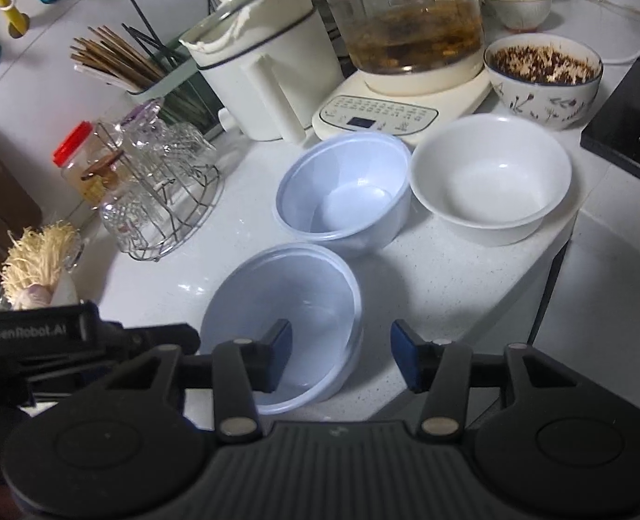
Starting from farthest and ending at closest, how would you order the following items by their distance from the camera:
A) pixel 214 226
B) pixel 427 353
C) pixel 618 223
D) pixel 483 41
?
pixel 214 226 → pixel 483 41 → pixel 618 223 → pixel 427 353

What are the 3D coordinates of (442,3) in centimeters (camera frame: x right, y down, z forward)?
(10.4, -22.5, 22.5)

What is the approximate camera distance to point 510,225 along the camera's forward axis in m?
0.181

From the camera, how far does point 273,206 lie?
274 millimetres

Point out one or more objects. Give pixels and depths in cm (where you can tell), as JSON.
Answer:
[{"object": "translucent bluish plastic bowl", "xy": [288, 311]}, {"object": "white ceramic bowl", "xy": [493, 176], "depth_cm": 25.1}, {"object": "white pot", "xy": [265, 60]}]

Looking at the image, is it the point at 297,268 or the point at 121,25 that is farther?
the point at 121,25

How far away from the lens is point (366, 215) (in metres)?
0.292

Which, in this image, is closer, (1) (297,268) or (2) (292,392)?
(2) (292,392)

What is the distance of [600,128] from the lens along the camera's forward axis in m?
0.218

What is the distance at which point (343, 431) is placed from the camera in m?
0.056

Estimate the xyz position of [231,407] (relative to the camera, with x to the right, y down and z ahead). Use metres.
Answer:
(-0.018, 0.030, 0.065)

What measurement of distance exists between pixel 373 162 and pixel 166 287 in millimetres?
255

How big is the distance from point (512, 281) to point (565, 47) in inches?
10.24

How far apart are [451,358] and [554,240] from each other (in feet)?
0.616

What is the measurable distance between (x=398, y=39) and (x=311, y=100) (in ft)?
0.465

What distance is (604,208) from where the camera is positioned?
19.6 cm

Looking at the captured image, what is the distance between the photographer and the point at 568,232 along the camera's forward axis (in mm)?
216

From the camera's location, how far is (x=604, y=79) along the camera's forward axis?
257 mm
